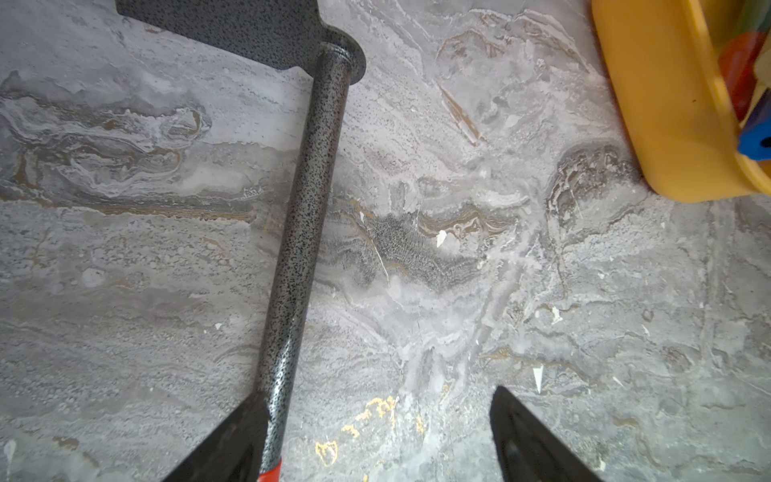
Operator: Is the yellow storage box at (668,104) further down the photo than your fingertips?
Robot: no
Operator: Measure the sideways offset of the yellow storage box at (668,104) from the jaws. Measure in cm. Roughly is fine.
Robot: right 23
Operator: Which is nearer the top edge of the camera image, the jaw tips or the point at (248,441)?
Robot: the jaw tips
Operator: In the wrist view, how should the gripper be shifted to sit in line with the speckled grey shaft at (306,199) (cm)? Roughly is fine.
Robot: left 4, then up 4
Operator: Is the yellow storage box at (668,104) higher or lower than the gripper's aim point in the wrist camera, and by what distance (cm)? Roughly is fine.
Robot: up 9
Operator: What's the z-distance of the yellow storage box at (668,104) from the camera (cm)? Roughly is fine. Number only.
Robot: 21
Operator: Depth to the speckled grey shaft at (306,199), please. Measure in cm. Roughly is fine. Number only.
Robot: 15
